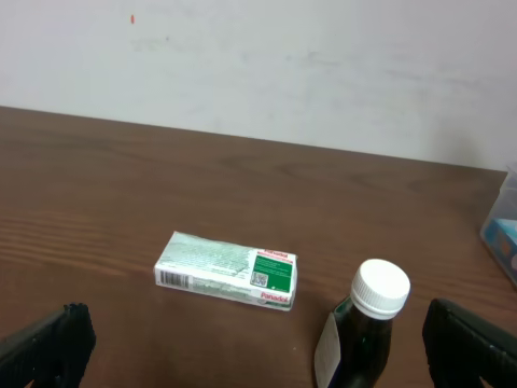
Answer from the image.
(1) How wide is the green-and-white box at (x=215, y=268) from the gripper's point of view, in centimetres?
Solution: 4.9 centimetres
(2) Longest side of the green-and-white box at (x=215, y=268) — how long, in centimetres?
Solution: 12.1 centimetres
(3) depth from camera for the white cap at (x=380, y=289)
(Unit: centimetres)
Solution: 19.3 centimetres
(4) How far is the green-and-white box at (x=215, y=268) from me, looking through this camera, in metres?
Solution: 0.304 metres
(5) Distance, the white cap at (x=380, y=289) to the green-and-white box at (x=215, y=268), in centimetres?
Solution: 15.1 centimetres
